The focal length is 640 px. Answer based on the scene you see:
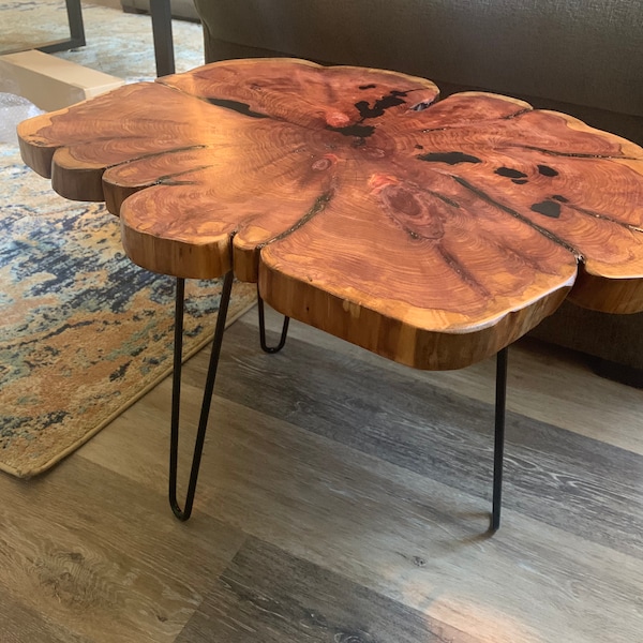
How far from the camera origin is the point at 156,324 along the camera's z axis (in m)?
1.38

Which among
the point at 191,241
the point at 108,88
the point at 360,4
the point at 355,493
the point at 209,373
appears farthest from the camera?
the point at 108,88

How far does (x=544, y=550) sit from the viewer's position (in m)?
0.99

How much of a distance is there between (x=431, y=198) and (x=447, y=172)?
3.4 inches

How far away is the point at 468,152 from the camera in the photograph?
88 cm

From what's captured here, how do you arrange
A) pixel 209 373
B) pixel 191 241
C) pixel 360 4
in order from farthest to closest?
pixel 360 4 > pixel 209 373 > pixel 191 241

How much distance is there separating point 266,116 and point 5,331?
76 cm

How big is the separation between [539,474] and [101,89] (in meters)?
1.84

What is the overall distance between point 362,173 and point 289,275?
0.25m

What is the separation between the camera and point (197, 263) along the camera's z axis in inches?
26.4

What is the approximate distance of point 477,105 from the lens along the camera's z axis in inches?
40.3

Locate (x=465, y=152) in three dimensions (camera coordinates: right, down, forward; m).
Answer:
(0.20, -0.23, 0.88)

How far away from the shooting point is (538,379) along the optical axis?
131 centimetres

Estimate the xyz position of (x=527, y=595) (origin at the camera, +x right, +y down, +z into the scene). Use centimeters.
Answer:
(30, 39, 92)

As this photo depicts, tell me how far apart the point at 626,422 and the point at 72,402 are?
103cm

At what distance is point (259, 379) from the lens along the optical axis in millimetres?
1270

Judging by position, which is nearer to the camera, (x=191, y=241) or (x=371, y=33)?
(x=191, y=241)

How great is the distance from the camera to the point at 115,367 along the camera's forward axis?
1.26 m

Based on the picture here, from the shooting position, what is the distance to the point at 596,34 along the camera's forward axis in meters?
1.08

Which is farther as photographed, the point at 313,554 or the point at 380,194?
the point at 313,554

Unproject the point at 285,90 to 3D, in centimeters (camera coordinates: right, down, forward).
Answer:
(-6, -37, 104)

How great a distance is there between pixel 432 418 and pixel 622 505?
35 cm

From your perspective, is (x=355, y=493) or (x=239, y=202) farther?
(x=355, y=493)
